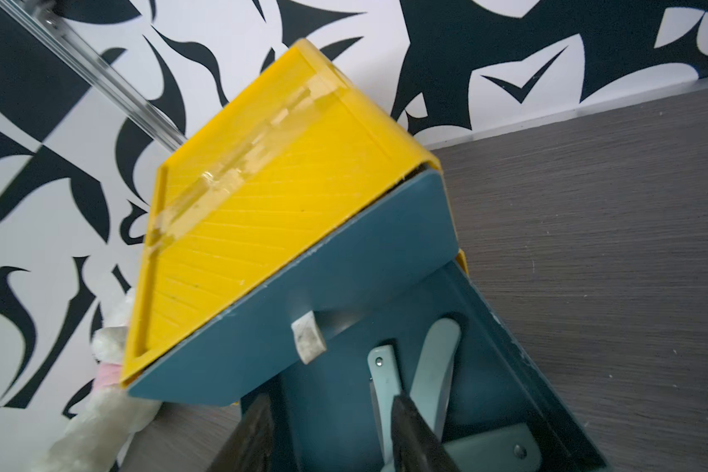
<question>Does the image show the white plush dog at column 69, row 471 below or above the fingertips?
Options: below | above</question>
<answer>below</answer>
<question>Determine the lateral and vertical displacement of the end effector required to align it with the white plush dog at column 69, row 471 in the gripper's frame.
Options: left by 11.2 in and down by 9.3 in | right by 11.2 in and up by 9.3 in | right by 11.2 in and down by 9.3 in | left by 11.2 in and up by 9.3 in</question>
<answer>left by 11.2 in and down by 9.3 in</answer>
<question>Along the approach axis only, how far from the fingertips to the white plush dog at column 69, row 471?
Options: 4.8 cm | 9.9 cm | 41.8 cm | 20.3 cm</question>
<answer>9.9 cm</answer>
